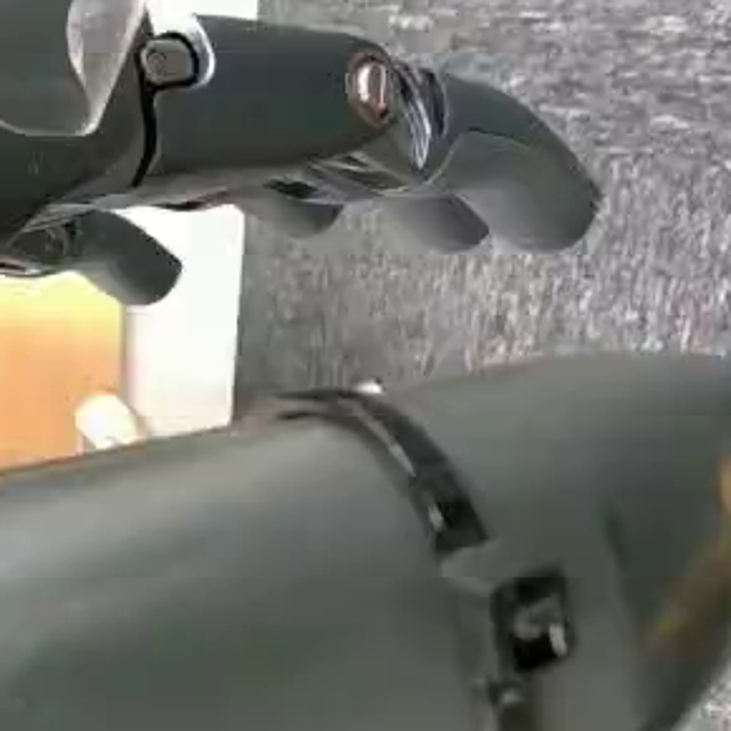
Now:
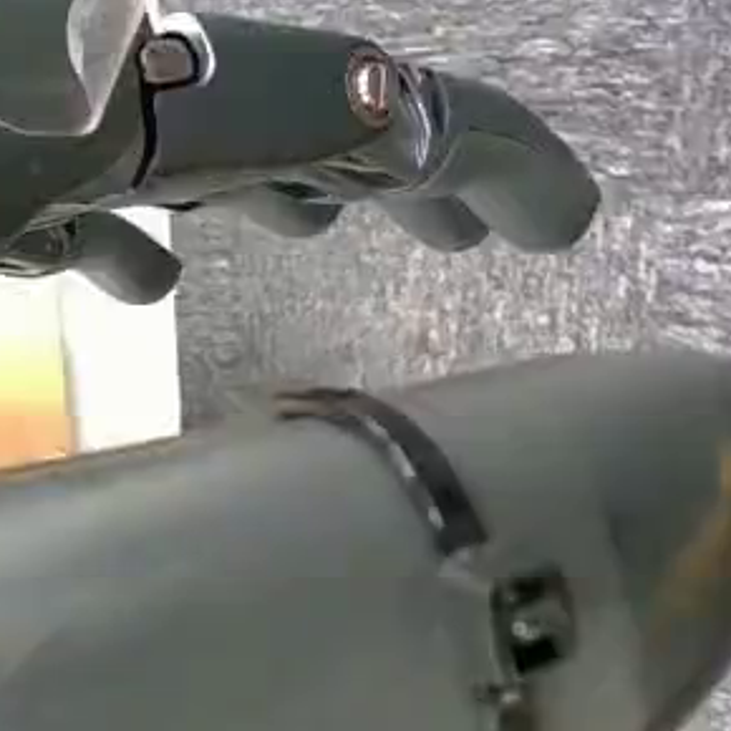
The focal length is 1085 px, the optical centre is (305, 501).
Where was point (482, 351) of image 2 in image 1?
[561, 340]
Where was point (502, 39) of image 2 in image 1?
[627, 12]
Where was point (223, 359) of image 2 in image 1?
[287, 320]
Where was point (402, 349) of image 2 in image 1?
[476, 329]
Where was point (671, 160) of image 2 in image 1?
out of view
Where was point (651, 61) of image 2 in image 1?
out of view
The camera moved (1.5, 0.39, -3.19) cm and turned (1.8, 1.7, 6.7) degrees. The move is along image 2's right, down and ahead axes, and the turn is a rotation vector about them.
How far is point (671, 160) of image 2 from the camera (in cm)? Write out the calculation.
Match in image 1: out of view, so can't triangulate
Depth by eye ~ 64.9 cm
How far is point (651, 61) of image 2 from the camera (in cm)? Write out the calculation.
Match in image 1: out of view, so can't triangulate
Depth by eye ~ 64.4 cm
